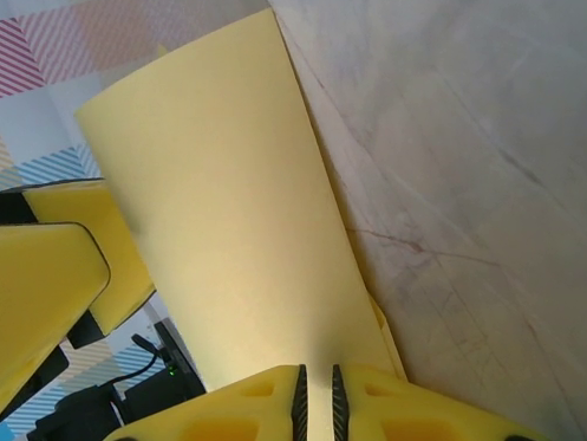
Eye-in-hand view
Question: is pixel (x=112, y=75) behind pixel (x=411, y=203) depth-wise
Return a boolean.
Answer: True

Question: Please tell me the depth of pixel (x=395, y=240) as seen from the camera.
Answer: It's 7.2 centimetres away.

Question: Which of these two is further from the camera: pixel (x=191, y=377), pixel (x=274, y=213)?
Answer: Pixel (x=191, y=377), it's more distant.

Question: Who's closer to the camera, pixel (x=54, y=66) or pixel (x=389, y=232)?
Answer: The nearer one is pixel (x=389, y=232).

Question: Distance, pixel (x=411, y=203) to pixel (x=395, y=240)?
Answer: I get 0.9 centimetres.

